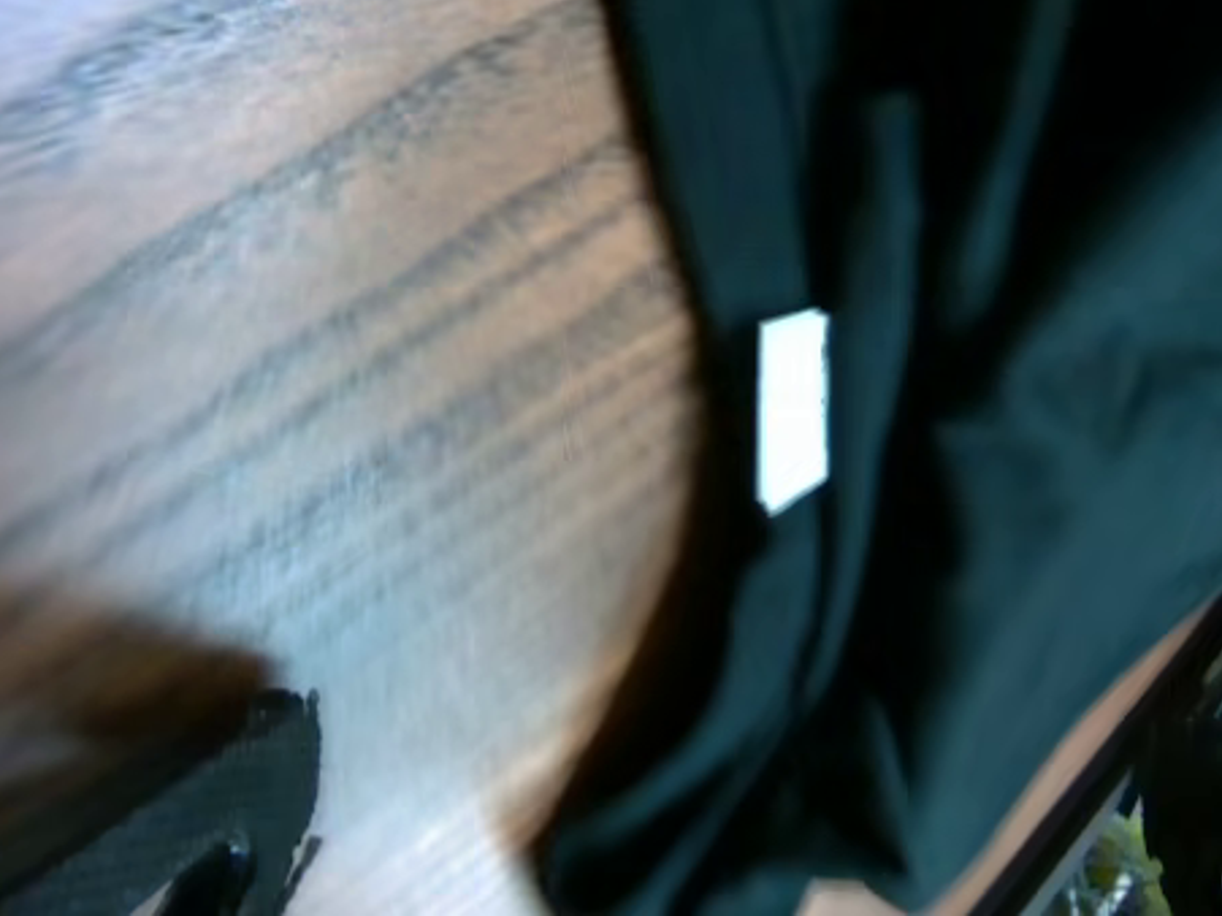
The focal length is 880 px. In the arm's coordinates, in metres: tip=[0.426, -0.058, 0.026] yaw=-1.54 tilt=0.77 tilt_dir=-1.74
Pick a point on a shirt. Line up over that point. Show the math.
Shirt: at (1058, 348)
Where the gripper would land: (536, 564)
Error right in the picture ≈ 0.073 m
Error up in the picture ≈ 0.019 m
Picture right, in the arm's axes = (cos(yaw), sin(yaw)) = (cos(-1.54), sin(-1.54)) = (0.031, -1.000)
Picture up, in the arm's axes = (-sin(yaw), cos(yaw)) = (1.000, 0.031)
Move = error right × picture right + error up × picture up = 0.073 × (0.031, -1.000) + 0.019 × (1.000, 0.031) = (0.021, -0.072) m
Goal = tip + move = (0.426, -0.058) + (0.021, -0.072) = (0.447, -0.130) m
Distance to move = √(0.021² + (-0.072)²) = 0.075 m
Lined up before the move (within 0.02 m)? 0.075 ≥ 0.02, so no
